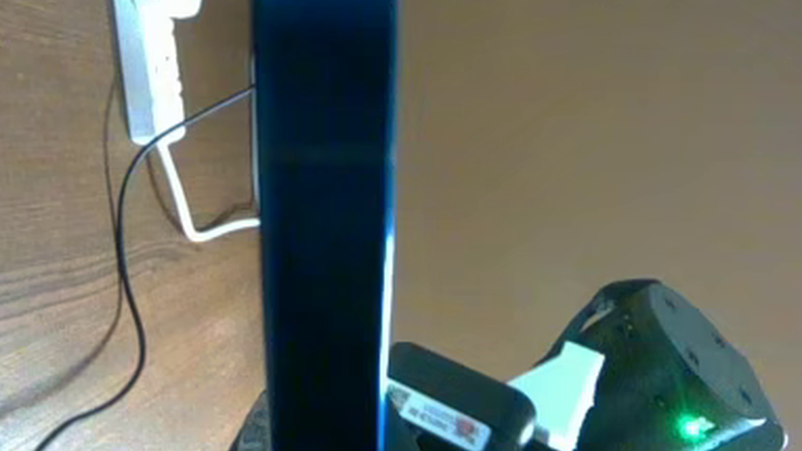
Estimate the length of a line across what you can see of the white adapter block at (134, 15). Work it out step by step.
Real size ≈ 4.7 cm
Edges: (113, 18), (172, 12)
Apparent size = √((172 - 113)² + (18 - 12)²) = 59 px
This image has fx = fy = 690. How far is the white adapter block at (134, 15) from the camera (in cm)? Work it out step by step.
Depth = focal length · real size / apparent size = 690 · 4.7 / 59 = 55.0 cm
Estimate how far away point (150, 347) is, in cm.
55.5
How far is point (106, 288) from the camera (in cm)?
50.3
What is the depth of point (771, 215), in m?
0.857
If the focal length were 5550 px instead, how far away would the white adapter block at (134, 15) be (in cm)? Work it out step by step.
Depth = focal length · real size / apparent size = 5550 · 4.7 / 59 = 442.1 cm
